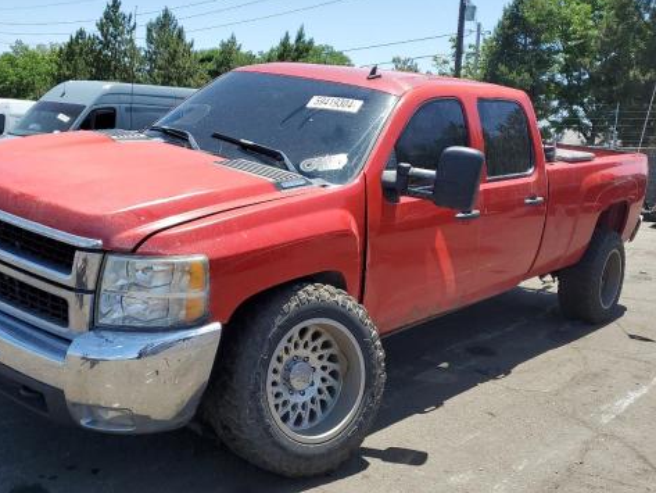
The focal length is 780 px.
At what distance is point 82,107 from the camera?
518 inches

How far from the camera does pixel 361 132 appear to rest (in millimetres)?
4281

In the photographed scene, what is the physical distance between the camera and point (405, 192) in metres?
4.20

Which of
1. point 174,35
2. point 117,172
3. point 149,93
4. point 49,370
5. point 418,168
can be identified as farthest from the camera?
point 174,35

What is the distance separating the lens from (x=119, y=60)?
36.8 meters

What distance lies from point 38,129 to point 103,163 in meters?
10.8

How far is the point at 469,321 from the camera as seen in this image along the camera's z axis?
22.6 feet

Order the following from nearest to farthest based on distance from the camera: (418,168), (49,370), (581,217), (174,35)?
(49,370)
(418,168)
(581,217)
(174,35)

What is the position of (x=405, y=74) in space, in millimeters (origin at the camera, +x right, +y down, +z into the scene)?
(490, -1087, 4957)

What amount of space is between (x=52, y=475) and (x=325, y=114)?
237 cm

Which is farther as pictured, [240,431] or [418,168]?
[418,168]

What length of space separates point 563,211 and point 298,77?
238cm

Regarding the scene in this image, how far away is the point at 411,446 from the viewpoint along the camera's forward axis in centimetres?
422

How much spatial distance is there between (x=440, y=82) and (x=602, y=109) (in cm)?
3745

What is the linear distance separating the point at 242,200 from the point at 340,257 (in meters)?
0.63

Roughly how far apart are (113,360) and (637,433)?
3.16 meters

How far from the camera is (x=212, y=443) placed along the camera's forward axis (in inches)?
159

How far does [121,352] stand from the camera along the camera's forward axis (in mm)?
3003

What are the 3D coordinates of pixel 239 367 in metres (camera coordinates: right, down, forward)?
(-0.38, 0.52, 3.36)

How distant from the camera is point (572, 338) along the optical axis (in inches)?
259

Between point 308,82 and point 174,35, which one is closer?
point 308,82

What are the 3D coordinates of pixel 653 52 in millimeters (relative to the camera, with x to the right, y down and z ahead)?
(15735, -9382, 38301)

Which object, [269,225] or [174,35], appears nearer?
[269,225]
